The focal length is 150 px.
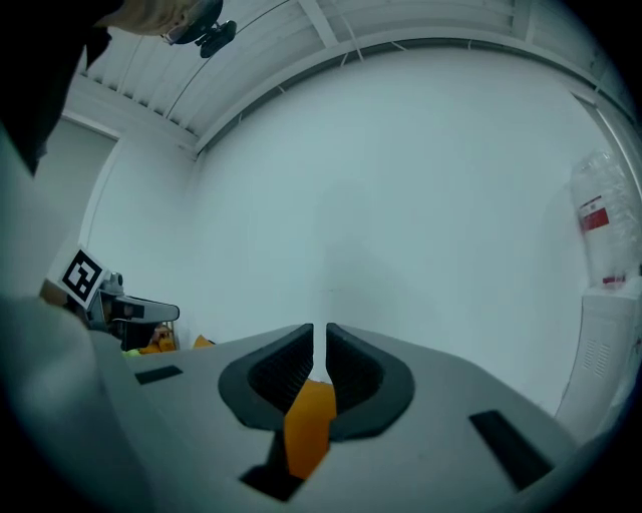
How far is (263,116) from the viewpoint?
1017 mm

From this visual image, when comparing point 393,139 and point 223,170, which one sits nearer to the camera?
point 393,139

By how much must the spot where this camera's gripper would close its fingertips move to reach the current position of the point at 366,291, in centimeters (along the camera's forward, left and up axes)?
(37.3, -15.4, -7.3)

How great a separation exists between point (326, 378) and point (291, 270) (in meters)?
0.45

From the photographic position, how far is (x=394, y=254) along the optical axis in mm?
461

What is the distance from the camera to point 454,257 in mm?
379

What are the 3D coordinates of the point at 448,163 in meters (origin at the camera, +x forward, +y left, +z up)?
(0.412, -0.466, 0.328)

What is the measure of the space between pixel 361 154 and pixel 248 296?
0.84m

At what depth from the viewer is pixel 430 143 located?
1.464ft

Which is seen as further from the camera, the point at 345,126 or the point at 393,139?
the point at 345,126

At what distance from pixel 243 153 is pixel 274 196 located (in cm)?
67.2

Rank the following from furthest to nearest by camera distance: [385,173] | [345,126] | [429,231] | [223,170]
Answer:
[223,170]
[345,126]
[385,173]
[429,231]

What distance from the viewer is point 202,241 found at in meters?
1.00

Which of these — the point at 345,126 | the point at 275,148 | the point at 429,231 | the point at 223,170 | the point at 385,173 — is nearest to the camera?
the point at 429,231

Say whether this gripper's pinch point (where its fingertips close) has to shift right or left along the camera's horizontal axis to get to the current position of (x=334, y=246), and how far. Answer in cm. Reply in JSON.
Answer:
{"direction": "right", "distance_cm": 5.3}

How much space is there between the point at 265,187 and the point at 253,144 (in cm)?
54.0

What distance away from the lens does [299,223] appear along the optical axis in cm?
63.5

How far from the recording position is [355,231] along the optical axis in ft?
1.73

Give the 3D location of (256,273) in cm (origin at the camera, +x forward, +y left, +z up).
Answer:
(69.5, 31.6, -9.7)

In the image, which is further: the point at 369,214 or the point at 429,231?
the point at 369,214

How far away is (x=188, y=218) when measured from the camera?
1.24 metres

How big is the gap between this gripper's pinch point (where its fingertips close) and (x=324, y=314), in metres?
0.45

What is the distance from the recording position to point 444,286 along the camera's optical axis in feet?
1.25

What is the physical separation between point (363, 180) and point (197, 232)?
1341mm

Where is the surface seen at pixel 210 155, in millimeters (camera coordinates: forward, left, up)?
(1356, 1307, 1138)

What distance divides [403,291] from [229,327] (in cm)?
89.1

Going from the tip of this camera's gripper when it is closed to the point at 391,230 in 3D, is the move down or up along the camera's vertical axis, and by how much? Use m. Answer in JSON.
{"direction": "up", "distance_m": 0.126}
